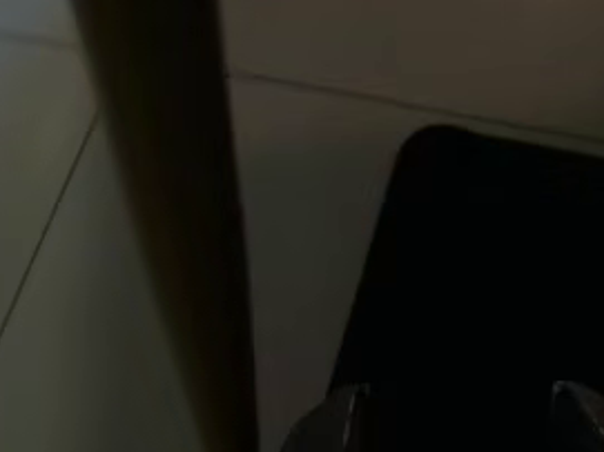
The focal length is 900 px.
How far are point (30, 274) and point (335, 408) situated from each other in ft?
2.663

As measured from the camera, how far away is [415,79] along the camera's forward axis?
0.904m

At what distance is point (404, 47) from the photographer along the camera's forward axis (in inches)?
36.37

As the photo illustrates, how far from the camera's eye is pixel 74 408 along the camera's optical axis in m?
0.803

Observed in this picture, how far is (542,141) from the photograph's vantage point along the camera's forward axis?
84.7 centimetres

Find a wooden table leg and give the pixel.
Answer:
(163, 107)

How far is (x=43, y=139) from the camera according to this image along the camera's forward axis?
933 mm

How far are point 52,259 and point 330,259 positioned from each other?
0.857 ft

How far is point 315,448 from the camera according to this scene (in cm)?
8.9

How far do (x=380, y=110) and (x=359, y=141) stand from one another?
0.040 metres

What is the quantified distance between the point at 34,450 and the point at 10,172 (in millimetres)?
282

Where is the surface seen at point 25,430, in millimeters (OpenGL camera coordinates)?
(-239, -179, -802)

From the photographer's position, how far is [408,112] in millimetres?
889

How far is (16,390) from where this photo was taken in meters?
0.819

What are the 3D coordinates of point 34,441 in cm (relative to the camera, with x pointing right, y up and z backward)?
(-23.0, -18.8, -79.6)
